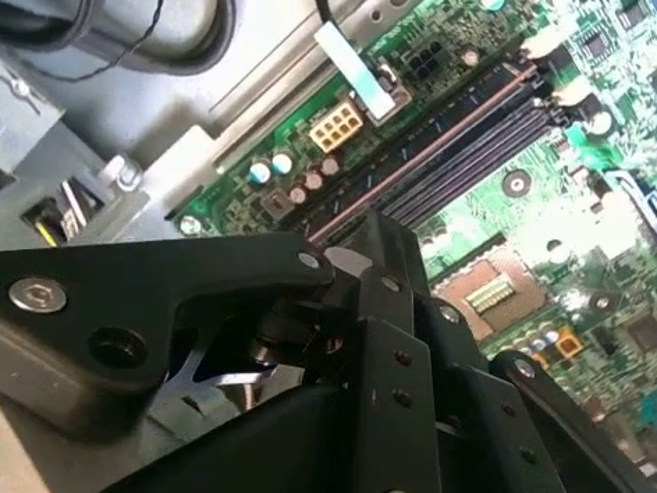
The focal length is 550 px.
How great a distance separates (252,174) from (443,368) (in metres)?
0.137

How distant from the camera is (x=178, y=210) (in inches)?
9.51

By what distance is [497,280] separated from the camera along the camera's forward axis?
0.243m

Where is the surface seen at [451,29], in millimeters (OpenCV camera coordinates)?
(44, -78, 196)

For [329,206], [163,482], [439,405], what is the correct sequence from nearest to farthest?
[163,482] < [439,405] < [329,206]

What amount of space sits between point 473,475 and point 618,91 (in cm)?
17.8

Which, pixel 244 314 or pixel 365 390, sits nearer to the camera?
pixel 365 390

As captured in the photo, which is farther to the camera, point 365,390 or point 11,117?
point 11,117

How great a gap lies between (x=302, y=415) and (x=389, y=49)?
15.7 centimetres

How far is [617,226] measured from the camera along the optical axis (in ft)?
0.745

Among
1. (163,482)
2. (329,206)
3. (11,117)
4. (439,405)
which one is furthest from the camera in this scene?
(329,206)

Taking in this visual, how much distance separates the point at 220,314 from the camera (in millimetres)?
98

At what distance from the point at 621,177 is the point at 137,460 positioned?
0.650ft

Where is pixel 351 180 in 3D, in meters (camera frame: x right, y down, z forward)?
(0.009, -0.025, 0.213)

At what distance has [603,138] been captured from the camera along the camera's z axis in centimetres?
21.0

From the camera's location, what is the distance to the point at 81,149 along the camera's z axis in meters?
0.228

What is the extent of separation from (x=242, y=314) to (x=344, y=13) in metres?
0.147

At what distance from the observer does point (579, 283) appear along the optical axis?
241mm

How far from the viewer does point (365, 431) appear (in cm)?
7.1

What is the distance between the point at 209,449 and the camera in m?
0.068

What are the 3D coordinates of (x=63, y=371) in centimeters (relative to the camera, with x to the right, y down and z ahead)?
(-3.0, 1.4, 6.5)

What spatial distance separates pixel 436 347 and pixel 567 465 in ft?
0.105

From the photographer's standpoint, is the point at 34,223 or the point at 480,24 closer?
the point at 480,24
